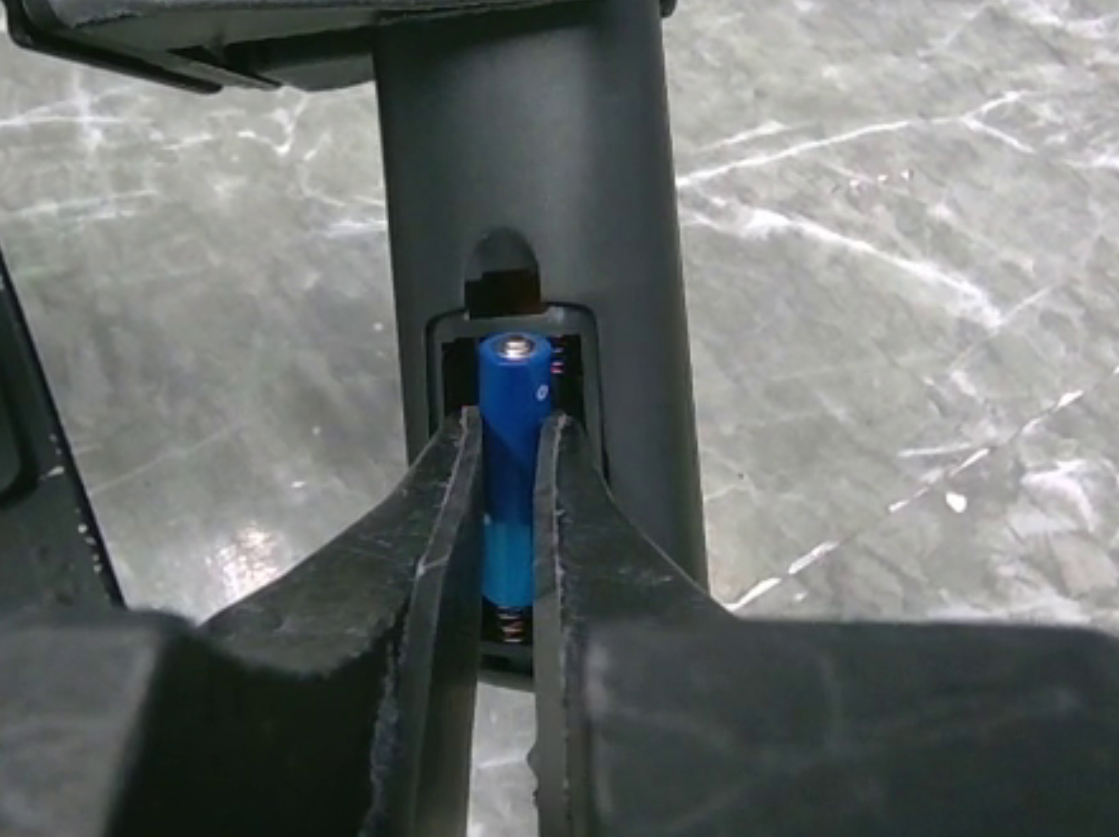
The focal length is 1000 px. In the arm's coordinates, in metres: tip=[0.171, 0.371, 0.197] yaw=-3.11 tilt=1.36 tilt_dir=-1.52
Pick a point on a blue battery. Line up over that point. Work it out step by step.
Blue battery: at (513, 394)
Spot straight below the gripper: (513, 440)
Error right in the picture: about 0.002 m
Error up in the picture: about 0.002 m
Picture right, in the arm's axes = (cos(yaw), sin(yaw)) = (cos(-3.11), sin(-3.11)) = (-1.000, -0.032)
Picture up, in the arm's axes = (-sin(yaw), cos(yaw)) = (0.032, -1.000)
Move = error right * picture right + error up * picture up = 0.002 * (-1.000, -0.032) + 0.002 * (0.032, -1.000) = (-0.002, -0.002) m
Target = tip + move = (0.171, 0.371) + (-0.002, -0.002) = (0.169, 0.369) m
Distance to move = sqrt((-0.002)^2 + (-0.002)^2) = 0.003 m
Already lined up (within 0.02 m)? 0.003 < 0.02, so yes
